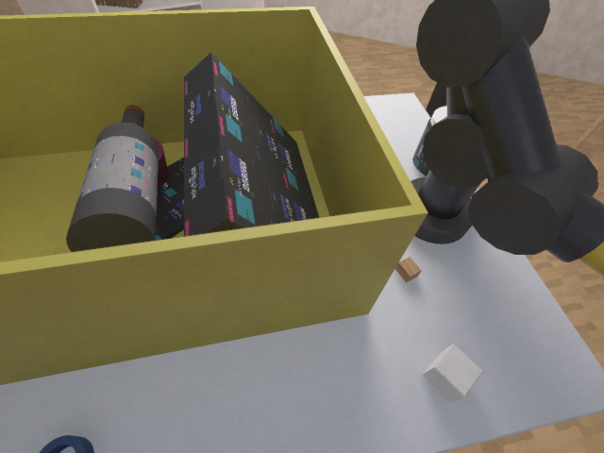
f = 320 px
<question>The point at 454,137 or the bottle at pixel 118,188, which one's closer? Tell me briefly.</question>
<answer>The bottle at pixel 118,188, I think.</answer>
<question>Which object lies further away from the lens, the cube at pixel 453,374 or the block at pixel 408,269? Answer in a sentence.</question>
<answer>The block is farther.</answer>
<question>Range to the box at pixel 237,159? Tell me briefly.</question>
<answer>Approximately 34.3 centimetres.</answer>
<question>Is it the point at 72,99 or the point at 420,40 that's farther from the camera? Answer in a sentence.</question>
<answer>The point at 72,99 sits farther back.</answer>
